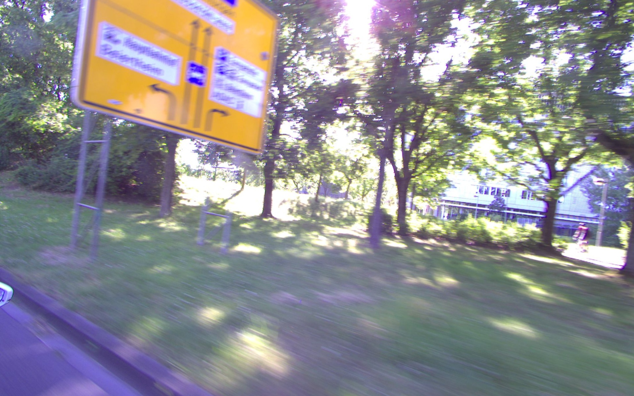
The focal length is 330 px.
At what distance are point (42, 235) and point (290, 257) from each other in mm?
4655

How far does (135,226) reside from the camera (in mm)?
8685

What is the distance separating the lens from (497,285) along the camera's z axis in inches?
261

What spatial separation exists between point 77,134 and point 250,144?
11710mm

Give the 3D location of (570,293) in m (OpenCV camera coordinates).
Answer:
(5.24, 1.74, 6.78)

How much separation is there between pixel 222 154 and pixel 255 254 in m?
7.57

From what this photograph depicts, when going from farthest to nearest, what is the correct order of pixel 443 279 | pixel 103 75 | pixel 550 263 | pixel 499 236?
pixel 499 236 > pixel 550 263 > pixel 443 279 > pixel 103 75

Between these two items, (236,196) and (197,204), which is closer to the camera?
(197,204)

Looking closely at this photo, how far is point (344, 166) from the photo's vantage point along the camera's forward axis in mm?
27467

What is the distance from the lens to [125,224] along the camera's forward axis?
8.90 metres

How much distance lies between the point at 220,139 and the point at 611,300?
8414 millimetres

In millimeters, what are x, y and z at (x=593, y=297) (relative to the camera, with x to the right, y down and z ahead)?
(5610, 1782, 6649)

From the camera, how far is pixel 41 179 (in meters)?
11.9

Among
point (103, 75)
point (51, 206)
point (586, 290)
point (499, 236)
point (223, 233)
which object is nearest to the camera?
point (103, 75)

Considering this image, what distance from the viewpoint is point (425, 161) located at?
1763 centimetres

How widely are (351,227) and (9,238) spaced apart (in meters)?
14.1

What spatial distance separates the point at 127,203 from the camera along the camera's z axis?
1331 cm

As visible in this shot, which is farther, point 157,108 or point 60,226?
point 60,226

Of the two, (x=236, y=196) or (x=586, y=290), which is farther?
(x=236, y=196)

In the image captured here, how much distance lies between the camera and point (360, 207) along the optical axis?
25.4 metres

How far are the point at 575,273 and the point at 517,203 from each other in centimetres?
6639

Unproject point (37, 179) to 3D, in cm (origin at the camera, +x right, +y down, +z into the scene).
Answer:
(-1029, -97, 1193)

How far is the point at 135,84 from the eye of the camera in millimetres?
5046
